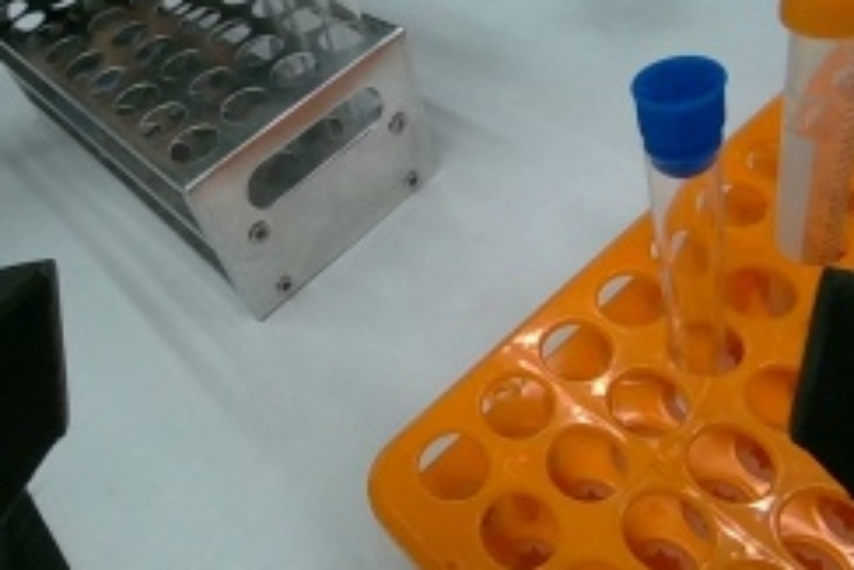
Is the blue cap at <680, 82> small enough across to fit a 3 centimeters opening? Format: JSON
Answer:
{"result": true}
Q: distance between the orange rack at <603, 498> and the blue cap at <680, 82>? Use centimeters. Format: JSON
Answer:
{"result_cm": 10.1}
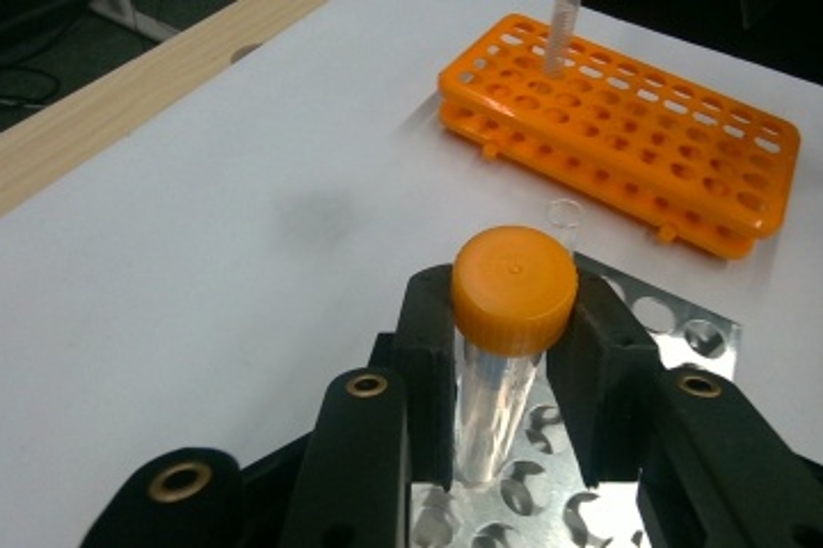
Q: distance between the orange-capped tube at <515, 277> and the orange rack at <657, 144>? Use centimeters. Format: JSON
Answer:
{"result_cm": 29.9}
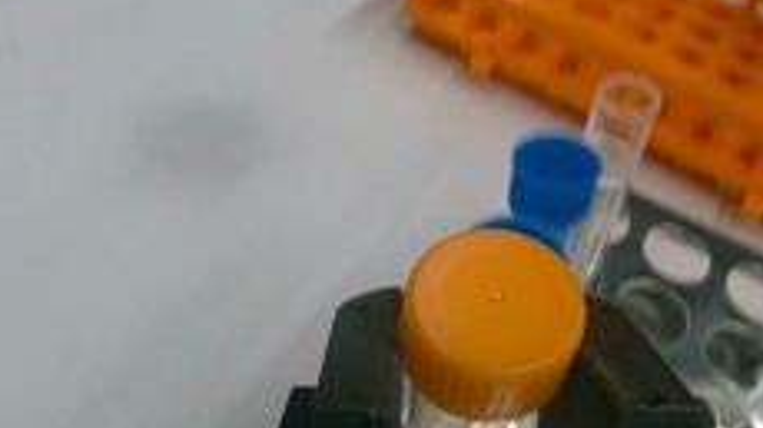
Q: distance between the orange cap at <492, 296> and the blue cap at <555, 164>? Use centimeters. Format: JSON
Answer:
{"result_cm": 5.5}
